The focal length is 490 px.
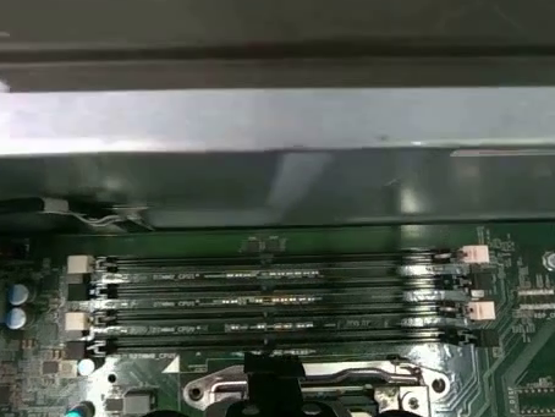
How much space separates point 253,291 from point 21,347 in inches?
3.75

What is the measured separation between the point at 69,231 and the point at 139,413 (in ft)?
0.253

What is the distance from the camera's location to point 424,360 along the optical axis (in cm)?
19.9

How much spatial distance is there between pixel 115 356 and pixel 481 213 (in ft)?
0.501

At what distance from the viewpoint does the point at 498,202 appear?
0.167 m

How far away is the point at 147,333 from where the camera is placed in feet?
0.625

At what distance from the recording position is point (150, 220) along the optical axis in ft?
0.606

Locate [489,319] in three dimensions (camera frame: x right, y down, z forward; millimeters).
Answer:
(79, 42, 188)

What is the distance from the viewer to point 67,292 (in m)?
0.175

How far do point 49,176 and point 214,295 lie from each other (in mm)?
93

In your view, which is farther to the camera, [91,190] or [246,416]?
[91,190]

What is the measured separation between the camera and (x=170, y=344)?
191 millimetres

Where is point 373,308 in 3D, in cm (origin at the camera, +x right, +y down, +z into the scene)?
(3.8, 4.0, 19.9)

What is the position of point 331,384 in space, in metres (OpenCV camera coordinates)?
(0.021, 0.069, 0.193)

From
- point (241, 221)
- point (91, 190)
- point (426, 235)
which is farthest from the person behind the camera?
point (426, 235)

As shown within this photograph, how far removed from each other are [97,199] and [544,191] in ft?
0.455

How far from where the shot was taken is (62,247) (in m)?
0.194

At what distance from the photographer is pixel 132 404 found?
181 mm

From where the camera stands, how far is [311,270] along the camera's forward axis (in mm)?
200

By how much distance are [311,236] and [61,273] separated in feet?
0.339

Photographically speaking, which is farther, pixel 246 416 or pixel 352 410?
pixel 352 410

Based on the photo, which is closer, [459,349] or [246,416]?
[246,416]

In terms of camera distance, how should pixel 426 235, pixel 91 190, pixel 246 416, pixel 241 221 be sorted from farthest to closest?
pixel 426 235 > pixel 241 221 > pixel 91 190 > pixel 246 416
